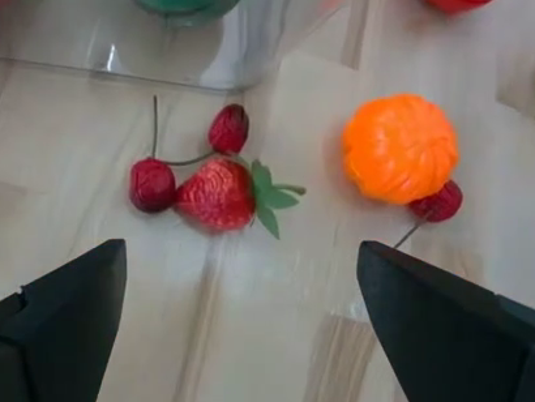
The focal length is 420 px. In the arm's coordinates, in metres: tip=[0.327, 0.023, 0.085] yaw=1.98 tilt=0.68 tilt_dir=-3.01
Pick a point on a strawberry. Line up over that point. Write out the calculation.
Strawberry: at (217, 193)
Where the gripper would land: (190, 282)
Offset right in the image: about 0.007 m
Offset up in the image: about 0.033 m
Image right, in the arm's axes = (cos(yaw), sin(yaw)) = (cos(1.98), sin(1.98)) = (-0.398, 0.917)
Image up, in the arm's axes = (-sin(yaw), cos(yaw)) = (-0.917, -0.398)
Move = offset right * image right + offset up * image up = 0.007 * (-0.398, 0.917) + 0.033 * (-0.917, -0.398) = (-0.033, -0.007) m
New position = tip + move = (0.327, 0.023) + (-0.033, -0.007) = (0.294, 0.016) m
Length of the move = sqrt((-0.033)^2 + (-0.007)^2) = 0.034 m
Lined up before the move (within 0.02 m)? 0.034 >= 0.02, so no
